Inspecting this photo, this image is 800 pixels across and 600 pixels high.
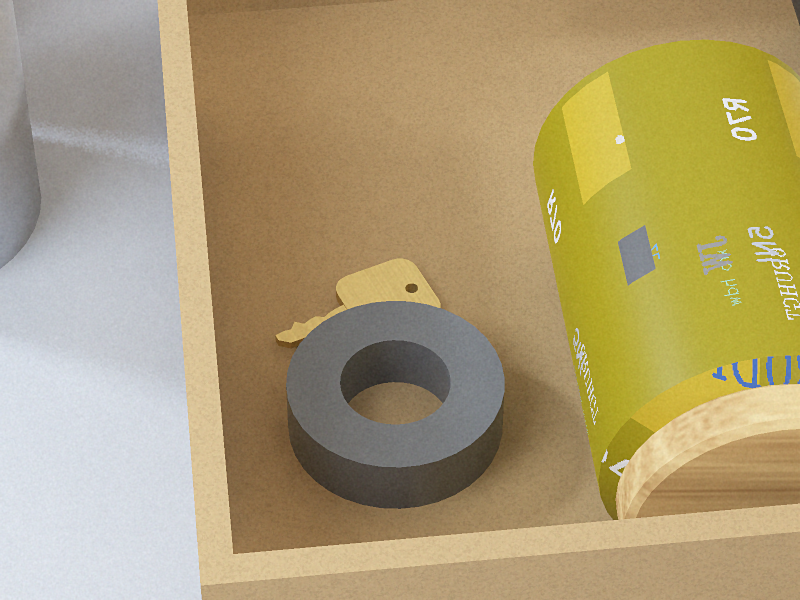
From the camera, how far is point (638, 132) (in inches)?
28.67

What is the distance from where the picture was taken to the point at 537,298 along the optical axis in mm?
796

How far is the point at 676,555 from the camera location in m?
0.648

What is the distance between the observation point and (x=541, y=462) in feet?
2.471

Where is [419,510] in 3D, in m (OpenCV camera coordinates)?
(0.006, 0.060, 0.741)

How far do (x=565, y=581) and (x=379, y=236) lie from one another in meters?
0.193

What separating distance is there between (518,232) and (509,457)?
0.091 metres

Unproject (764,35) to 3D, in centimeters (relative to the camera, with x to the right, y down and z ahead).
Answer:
(12.3, -9.0, 87.7)

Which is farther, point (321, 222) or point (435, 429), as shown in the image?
point (321, 222)

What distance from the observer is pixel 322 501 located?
0.744 meters

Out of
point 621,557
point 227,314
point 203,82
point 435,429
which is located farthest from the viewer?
point 203,82

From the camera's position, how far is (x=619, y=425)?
68.2 centimetres

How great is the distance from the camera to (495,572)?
64.5 cm

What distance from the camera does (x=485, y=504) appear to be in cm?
74.3

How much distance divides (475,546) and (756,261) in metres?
0.114

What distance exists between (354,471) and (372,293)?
0.258 ft

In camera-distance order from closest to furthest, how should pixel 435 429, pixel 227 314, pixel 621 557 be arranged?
pixel 621 557
pixel 435 429
pixel 227 314

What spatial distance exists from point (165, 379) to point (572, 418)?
0.123 metres

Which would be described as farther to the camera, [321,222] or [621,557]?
[321,222]

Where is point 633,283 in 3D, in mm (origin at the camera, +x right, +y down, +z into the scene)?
(63, -4, 698)

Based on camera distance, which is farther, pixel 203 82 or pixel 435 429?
pixel 203 82

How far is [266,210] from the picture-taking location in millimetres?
822
